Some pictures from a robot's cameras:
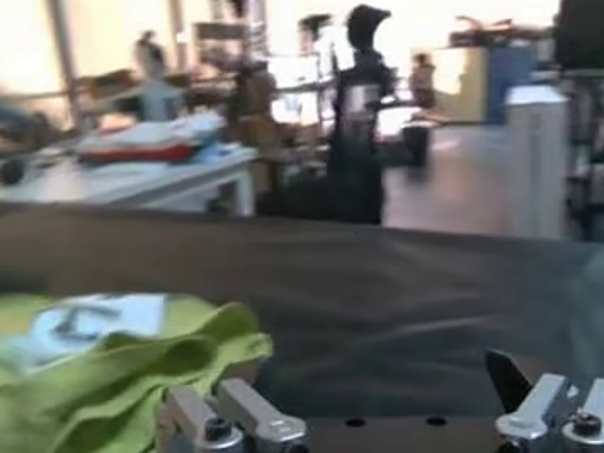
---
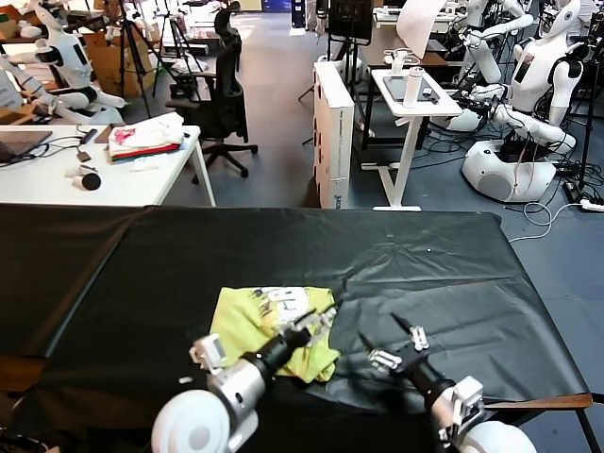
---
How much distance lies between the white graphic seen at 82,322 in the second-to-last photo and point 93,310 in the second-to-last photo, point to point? Approximately 19 mm.
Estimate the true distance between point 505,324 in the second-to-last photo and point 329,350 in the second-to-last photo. The distance is about 156 mm.
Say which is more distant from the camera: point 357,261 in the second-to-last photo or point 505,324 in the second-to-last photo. Point 357,261 in the second-to-last photo lies farther out.
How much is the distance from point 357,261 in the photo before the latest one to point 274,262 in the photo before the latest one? Approximately 85 mm.
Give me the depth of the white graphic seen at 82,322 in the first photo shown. I'd say 412 mm.
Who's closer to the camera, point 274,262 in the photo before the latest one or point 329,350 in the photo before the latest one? That would be point 329,350 in the photo before the latest one.
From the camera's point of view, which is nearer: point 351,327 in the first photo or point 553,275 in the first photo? Point 351,327 in the first photo.
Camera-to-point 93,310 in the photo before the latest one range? Depth: 430 mm.
